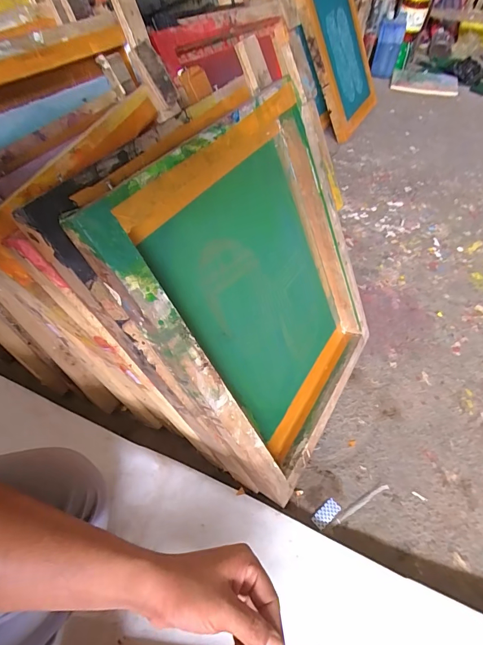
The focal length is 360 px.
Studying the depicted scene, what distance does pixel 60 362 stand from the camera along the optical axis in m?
0.53

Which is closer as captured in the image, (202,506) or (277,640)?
(277,640)

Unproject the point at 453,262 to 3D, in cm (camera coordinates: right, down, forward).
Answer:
(49.7, -14.1, 83.4)

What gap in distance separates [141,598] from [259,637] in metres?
0.11

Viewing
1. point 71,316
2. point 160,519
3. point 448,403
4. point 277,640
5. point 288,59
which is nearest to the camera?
point 277,640

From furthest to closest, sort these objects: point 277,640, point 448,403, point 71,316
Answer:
point 448,403 > point 71,316 > point 277,640

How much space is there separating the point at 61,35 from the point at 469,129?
1345 millimetres

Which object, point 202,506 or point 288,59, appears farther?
point 202,506

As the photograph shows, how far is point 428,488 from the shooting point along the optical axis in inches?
21.33

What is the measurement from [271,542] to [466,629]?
24.4cm

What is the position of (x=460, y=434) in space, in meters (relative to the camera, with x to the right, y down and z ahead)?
(0.365, 0.185, 0.591)

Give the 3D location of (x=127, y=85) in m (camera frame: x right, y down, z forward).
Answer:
(-0.157, -0.328, 0.491)

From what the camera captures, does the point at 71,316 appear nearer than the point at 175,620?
No

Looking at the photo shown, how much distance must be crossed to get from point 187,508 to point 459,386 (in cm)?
51.4

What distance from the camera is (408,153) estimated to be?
1130 mm

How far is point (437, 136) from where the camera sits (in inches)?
47.70

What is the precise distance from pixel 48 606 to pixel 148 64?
58.9 centimetres

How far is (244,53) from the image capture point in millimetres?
438

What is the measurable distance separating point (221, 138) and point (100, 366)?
33.2 centimetres

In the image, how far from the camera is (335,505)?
52.6 cm

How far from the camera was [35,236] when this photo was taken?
0.30 metres

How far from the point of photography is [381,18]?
1.40m

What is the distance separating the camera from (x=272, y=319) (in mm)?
532
